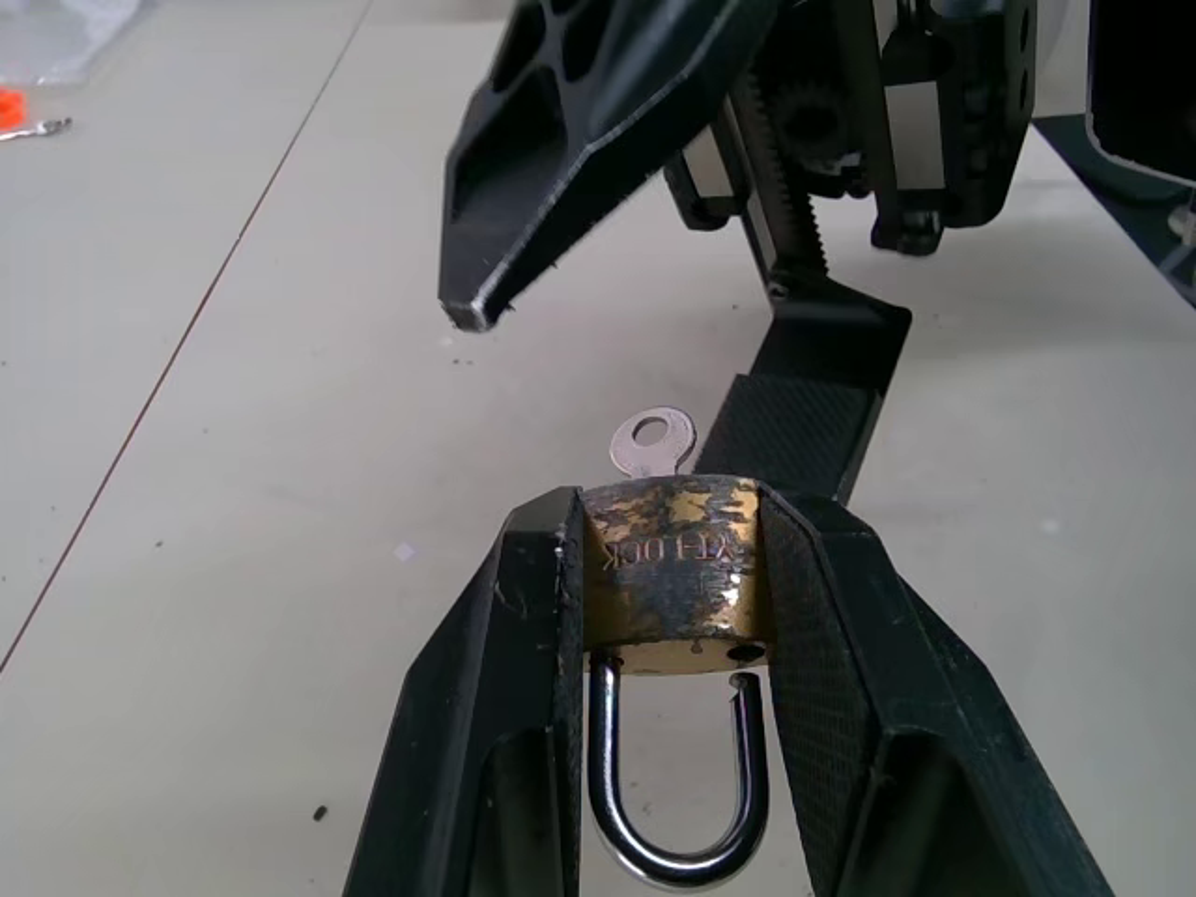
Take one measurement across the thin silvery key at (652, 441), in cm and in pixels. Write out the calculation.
Actual size: about 1.3 cm
Opposite edges: (612, 441), (694, 441)
Size in pixels = 694 - 612 = 82 px
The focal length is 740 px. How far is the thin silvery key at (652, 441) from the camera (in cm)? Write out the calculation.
Distance = focal length * actual size / size in pixels = 740 * 1.3 / 82 = 11.7 cm
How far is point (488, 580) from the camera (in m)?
0.073
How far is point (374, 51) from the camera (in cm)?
43.6
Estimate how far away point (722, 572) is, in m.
0.091
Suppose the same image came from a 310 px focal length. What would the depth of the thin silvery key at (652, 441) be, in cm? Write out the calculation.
Distance = focal length * actual size / size in pixels = 310 * 1.3 / 82 = 4.9 cm
